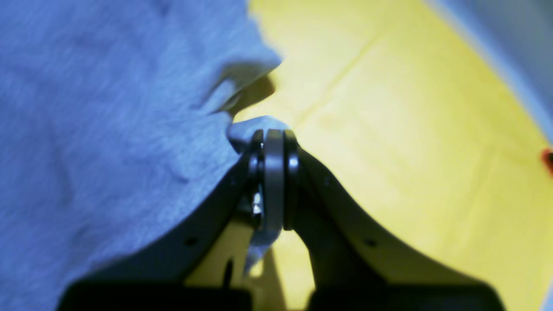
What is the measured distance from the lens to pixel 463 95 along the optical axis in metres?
0.384

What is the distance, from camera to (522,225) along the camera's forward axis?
1.080 feet

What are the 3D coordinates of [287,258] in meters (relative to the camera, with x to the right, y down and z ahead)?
(0.010, 0.102, 0.234)

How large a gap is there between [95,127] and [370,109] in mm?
313

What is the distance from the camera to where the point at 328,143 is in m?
0.289

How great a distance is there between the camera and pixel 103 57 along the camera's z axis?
24.5cm

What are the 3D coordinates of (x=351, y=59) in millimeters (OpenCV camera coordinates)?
(107, -141, 345)

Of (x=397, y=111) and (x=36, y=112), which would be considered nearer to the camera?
(x=36, y=112)

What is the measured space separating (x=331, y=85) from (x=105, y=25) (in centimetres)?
27.2

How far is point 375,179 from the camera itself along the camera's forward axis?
28.9 centimetres

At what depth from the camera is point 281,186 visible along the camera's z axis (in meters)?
0.093

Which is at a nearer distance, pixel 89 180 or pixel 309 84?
pixel 89 180

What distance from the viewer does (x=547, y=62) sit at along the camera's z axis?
1.382 ft

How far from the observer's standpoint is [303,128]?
286 mm

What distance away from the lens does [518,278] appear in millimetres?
299

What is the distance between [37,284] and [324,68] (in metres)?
0.365

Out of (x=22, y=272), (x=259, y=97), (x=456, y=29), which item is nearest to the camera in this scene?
(x=22, y=272)

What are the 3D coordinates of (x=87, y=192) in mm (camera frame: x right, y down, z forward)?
(-156, 30, 192)

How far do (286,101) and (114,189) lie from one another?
20.0cm

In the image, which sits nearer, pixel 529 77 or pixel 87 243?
pixel 87 243

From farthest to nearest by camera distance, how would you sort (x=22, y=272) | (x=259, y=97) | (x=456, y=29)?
(x=456, y=29)
(x=259, y=97)
(x=22, y=272)

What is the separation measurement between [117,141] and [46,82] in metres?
0.105

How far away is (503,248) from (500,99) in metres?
0.259
